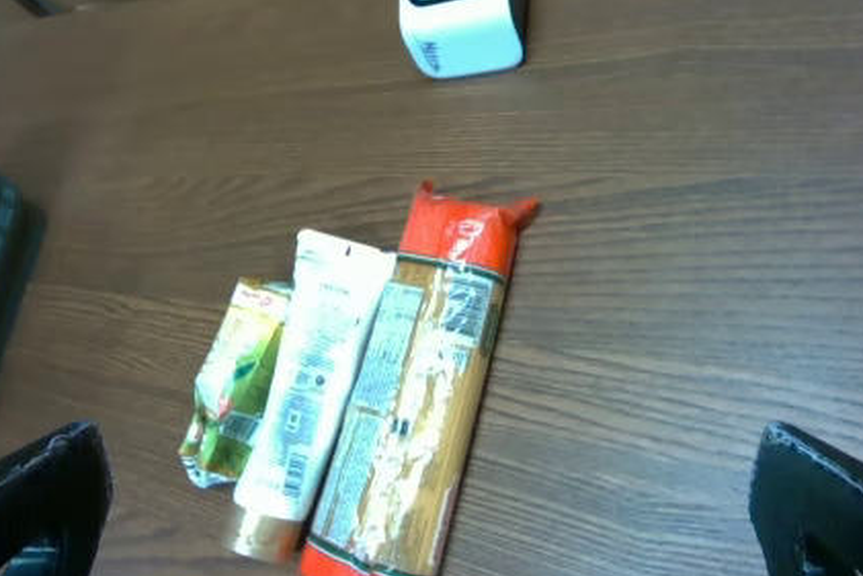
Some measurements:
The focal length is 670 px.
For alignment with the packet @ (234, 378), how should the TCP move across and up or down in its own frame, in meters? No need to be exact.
0.13 m left, 0.21 m down
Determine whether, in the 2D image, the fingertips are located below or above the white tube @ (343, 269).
below
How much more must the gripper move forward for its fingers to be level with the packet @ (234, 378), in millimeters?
287 mm
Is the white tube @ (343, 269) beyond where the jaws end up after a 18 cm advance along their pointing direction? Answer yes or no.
yes
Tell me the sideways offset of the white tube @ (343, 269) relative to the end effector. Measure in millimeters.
61 mm left
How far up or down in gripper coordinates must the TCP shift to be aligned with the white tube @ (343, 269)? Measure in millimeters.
158 mm down
